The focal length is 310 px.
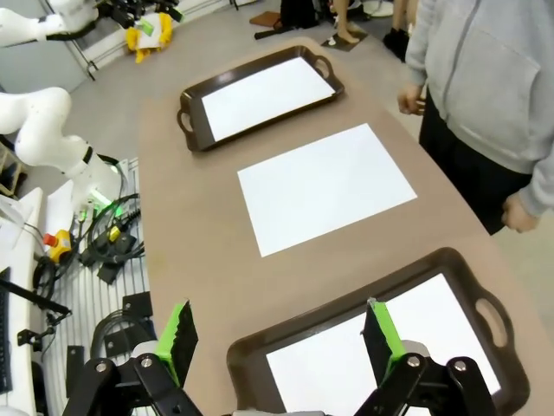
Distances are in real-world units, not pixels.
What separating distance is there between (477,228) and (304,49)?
669 millimetres

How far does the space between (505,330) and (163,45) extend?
3.99 meters

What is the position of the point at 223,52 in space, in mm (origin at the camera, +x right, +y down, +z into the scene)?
(-548, -1619, 2739)

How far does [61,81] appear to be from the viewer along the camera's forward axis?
3306 mm

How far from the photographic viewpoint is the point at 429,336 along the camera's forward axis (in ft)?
1.30

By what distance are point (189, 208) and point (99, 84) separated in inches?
147.90

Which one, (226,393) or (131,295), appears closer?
(226,393)

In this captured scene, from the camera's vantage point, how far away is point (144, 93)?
8.922 feet

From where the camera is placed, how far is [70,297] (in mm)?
755

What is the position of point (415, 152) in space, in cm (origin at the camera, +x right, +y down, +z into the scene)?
(26.9, -13.0, 57.1)

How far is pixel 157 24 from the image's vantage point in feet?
10.12

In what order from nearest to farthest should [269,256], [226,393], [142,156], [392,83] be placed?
[226,393]
[269,256]
[142,156]
[392,83]

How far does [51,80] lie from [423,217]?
4.75 meters

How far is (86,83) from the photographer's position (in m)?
3.42

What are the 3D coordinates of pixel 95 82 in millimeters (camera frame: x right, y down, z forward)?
(-2409, -1764, 3324)

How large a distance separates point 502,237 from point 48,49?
5051 mm

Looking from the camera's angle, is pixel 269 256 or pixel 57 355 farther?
pixel 57 355

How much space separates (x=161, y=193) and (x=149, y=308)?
0.28m

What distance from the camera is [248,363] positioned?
44.2cm

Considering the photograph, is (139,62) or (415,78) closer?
(415,78)

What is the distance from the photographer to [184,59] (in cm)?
288.6

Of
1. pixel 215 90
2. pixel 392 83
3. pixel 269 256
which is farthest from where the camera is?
pixel 392 83

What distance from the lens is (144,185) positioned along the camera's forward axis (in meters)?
0.70
